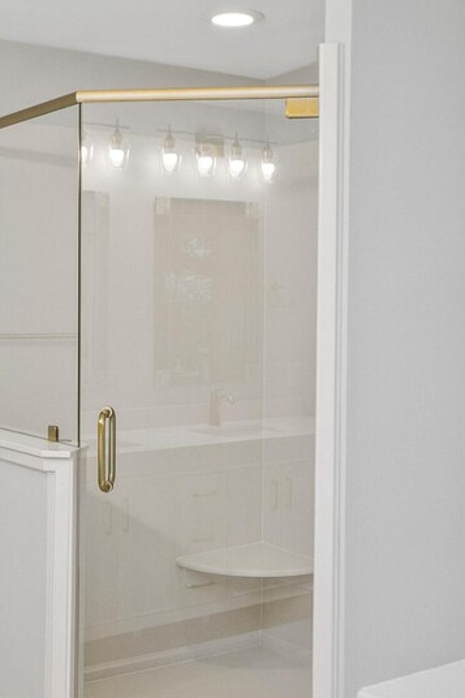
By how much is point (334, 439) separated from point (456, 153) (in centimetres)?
79

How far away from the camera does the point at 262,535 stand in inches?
100

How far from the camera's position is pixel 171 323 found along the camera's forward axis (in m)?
2.55

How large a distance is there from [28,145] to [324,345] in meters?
1.02

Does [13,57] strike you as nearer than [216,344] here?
No

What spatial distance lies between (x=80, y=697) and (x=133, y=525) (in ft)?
1.52

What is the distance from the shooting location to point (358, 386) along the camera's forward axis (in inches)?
97.7

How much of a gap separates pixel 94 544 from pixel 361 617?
0.68 m

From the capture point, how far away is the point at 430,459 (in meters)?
2.63

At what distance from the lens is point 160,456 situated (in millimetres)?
2577

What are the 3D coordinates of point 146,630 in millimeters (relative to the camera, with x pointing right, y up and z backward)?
(-213, -699, -2599)

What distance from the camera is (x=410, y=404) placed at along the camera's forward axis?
8.49ft

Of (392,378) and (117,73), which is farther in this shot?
(117,73)

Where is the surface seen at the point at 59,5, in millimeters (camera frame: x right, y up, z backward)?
(-495, 977, -3064)

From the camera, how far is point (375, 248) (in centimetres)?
250

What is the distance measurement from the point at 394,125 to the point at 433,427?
0.74 m

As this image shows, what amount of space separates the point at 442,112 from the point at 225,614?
1.34 m

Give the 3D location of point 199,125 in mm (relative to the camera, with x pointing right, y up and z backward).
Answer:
(-77, 525, -2525)

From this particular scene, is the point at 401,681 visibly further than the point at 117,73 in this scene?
No

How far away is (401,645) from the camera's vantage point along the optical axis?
258cm

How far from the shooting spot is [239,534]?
2.55 m
